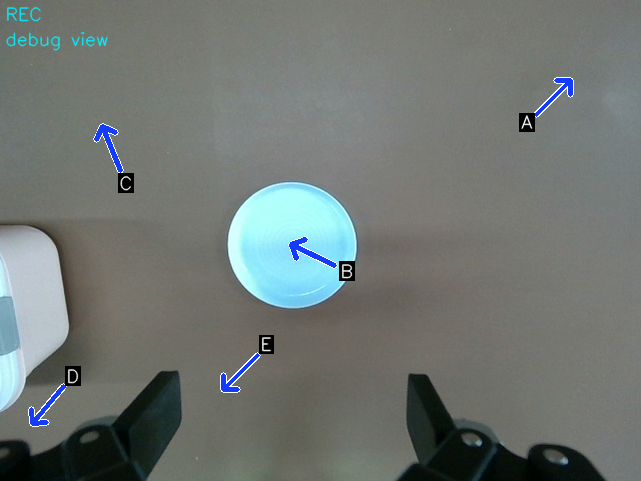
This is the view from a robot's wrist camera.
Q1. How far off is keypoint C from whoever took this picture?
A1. 0.542 m

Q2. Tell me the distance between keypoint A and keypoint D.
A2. 0.974 m

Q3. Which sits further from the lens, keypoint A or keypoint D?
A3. keypoint D

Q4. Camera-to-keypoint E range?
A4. 0.616 m

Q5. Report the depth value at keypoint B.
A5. 0.573 m

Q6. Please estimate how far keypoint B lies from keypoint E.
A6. 0.262 m

